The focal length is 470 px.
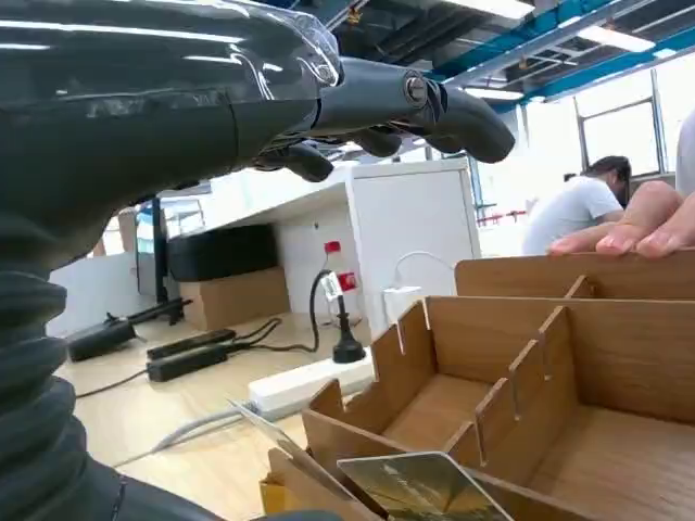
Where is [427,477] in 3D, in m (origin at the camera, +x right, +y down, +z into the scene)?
(0.020, 0.054, 0.115)

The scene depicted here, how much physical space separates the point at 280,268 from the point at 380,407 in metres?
0.90

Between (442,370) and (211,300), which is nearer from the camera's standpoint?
(442,370)

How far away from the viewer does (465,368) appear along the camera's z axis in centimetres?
27.5

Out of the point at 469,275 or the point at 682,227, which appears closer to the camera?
the point at 682,227

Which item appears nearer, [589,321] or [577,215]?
[589,321]

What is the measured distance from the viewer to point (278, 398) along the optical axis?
44.4 centimetres

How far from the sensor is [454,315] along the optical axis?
10.85 inches

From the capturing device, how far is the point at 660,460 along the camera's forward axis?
0.17m

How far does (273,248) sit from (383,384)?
0.90 metres

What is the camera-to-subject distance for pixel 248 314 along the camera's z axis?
1.10 m

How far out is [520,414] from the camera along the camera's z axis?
19.5 centimetres

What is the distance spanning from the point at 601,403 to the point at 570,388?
0.01m

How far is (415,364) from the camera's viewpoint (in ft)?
0.94

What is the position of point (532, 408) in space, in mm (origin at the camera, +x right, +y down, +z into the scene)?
(82, 66, 198)

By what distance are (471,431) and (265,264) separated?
990 millimetres

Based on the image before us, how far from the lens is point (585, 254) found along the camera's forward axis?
0.23 m

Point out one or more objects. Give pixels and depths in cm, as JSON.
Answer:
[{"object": "dark card", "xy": [425, 490], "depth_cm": 12.0}, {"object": "box", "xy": [680, 359], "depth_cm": 17.6}]
